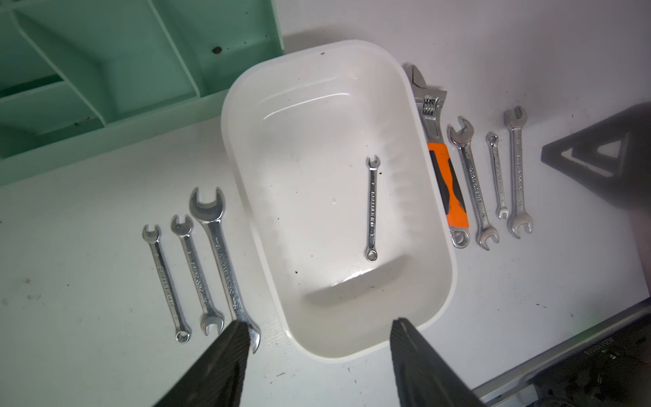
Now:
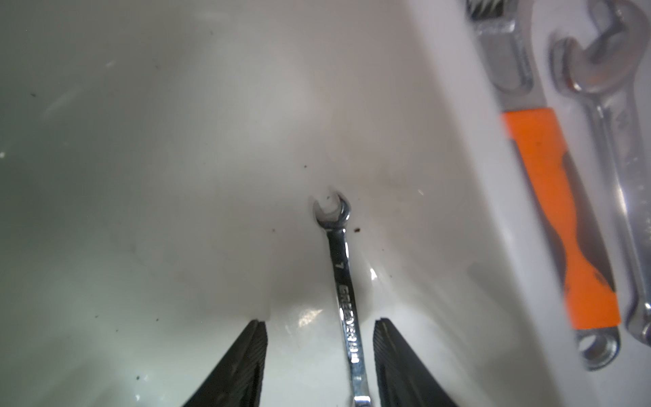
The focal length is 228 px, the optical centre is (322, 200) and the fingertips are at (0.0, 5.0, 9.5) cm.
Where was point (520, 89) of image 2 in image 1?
[436, 137]
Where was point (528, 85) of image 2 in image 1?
[439, 136]
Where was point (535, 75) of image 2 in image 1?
[441, 134]
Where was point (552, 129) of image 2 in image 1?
[445, 150]
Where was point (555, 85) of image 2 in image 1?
[448, 139]
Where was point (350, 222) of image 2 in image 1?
[379, 169]
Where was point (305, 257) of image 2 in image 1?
[361, 178]
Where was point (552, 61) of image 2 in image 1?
[447, 132]
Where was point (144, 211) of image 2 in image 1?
[307, 148]
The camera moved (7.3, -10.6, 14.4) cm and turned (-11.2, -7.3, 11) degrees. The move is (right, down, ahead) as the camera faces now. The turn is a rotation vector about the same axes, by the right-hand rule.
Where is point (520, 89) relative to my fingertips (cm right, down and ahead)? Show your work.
Match in image 1: (436, 137)
Lens distortion: small
Corrected for the turn = (436, 137) rotated by (11.2, 7.3, -11) degrees = (466, 50)
Shift in x = 466 − 520 = -54 px
Pixels from centre = 466 − 322 = 144 px
Depth = (focal length × move right − pixels from centre × move ahead) ÷ shift = (228 × 7.3 − 144 × 14.4) ÷ (-54) = (1664.4 − 2073.6) ÷ (-54) = -409.2 ÷ (-54) = 7.6 cm
Right of the camera ≈ 6.6 cm
Down from the camera ≈ -3.5 cm
From the fingertips = (right, down, depth) − fingertips = (6.6, -3.5, 7.6) − (0.0, 5.0, 9.5) = (6.6, -8.5, -1.9) cm
Between the fingers? no
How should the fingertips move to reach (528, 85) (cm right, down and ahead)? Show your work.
Match in image 1: (439, 136)
Lens distortion: small
Corrected for the turn = (439, 136) rotated by (11.2, 7.3, -11) degrees = (470, 48)
Shift in x = 470 − 528 = -58 px
Pixels from centre = 470 − 322 = 148 px
Depth = (focal length × move right − pixels from centre × move ahead) ÷ shift = (228 × 7.3 − 148 × 14.4) ÷ (-58) = (1664.4 − 2131.2) ÷ (-58) = -466.8 ÷ (-58) = 8.0 cm
Right of the camera ≈ 7.3 cm
Down from the camera ≈ -3.9 cm
From the fingertips = (right, down, depth) − fingertips = (7.3, -3.9, 8.0) − (0.0, 5.0, 9.5) = (7.3, -8.9, -1.5) cm
Between the fingers? no
